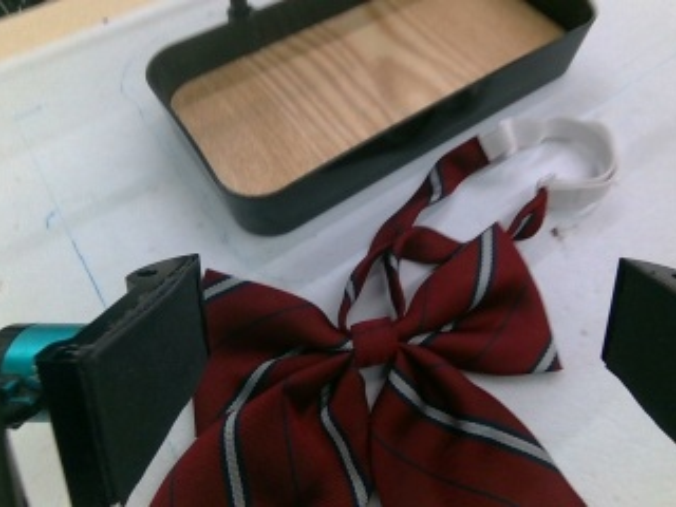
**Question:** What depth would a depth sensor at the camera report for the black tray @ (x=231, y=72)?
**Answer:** Around 0.228 meters.

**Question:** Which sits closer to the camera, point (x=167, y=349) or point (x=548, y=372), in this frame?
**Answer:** Point (x=167, y=349) is nearer.

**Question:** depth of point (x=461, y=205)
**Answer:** The depth is 0.199 meters.

